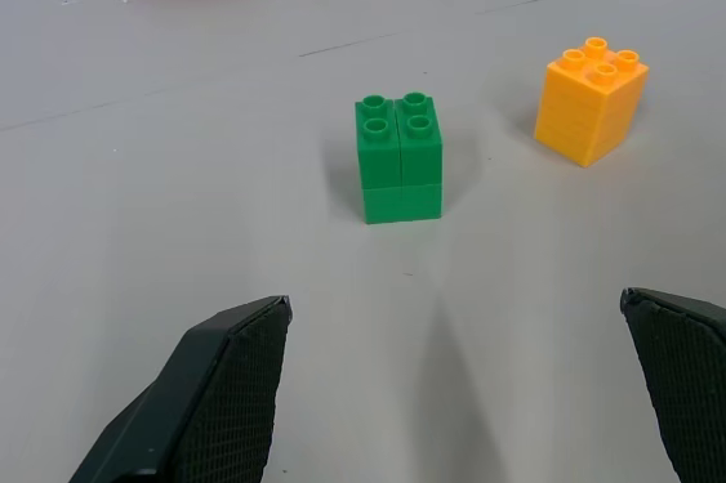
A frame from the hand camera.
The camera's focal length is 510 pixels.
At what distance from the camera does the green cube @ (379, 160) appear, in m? The depth is 0.181 metres.
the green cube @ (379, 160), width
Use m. 0.015 metres wide.
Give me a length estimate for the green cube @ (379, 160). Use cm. Roughly 3.6 centimetres.
